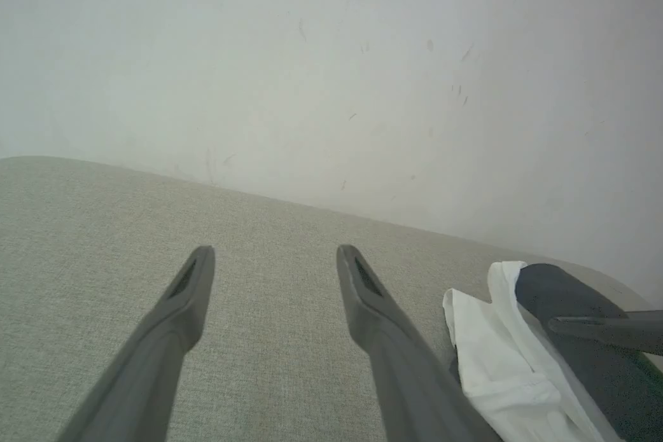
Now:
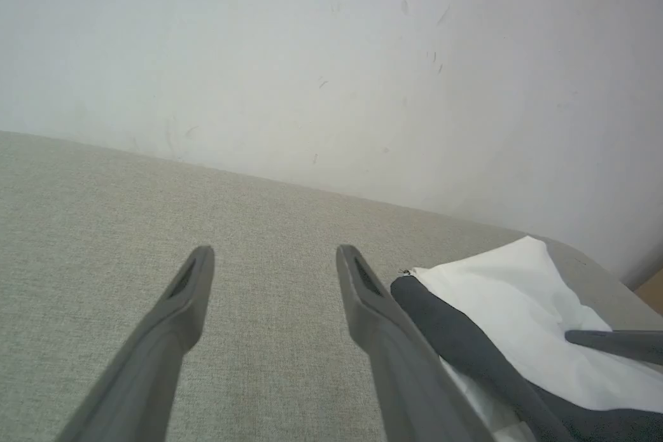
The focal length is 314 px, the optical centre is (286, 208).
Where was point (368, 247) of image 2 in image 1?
[396, 269]
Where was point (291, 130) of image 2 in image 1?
[321, 158]
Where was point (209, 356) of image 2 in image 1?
[253, 361]
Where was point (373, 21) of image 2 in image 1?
[399, 58]
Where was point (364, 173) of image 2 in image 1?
[392, 199]
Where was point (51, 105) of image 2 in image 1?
[106, 136]
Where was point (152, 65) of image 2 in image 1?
[197, 100]
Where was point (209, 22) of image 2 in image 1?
[249, 62]
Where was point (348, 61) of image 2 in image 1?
[376, 94]
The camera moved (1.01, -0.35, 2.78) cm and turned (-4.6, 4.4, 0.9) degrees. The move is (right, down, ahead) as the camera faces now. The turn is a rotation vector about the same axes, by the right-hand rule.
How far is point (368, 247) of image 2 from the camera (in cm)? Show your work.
Match in image 1: (396, 269)
Lens distortion: small
Without the rotation = (396, 269) rotated by (4.6, -4.4, -0.9) degrees = (369, 241)
Disparity in y = 241 − 247 = -6 px, too small to triangulate
Estimated depth ≈ 33.3 cm
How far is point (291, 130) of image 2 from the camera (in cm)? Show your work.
Match in image 1: (321, 158)
Lens distortion: small
Without the rotation = (321, 158) rotated by (4.6, -4.4, -0.9) degrees = (296, 132)
Disparity in x = 296 − 291 = 5 px, too small to triangulate
Estimated depth ≈ 55.4 cm
